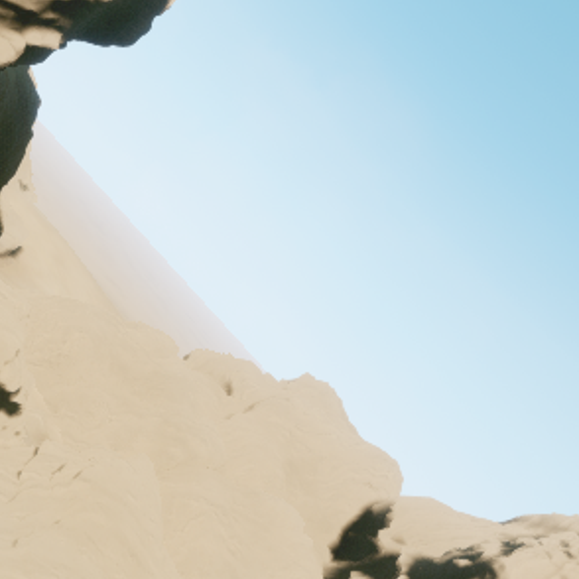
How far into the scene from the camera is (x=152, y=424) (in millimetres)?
78986

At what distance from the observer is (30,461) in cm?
5012

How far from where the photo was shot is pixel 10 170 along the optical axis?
204ft

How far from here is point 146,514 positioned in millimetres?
49518

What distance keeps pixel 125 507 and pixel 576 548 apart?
40.3 meters

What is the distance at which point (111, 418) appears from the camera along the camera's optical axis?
3079 inches

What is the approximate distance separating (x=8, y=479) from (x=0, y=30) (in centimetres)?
3435

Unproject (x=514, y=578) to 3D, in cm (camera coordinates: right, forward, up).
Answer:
(1864, 6168, -2483)

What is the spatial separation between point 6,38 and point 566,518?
8251 centimetres

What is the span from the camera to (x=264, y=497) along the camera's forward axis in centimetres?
8202

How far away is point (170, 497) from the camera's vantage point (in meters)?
74.0

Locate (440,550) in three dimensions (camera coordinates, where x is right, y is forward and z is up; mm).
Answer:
(16293, 80055, -29869)

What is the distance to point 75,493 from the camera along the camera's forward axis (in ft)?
152

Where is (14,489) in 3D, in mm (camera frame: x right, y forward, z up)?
(-21721, 47390, -15706)

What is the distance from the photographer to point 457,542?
81.2 metres
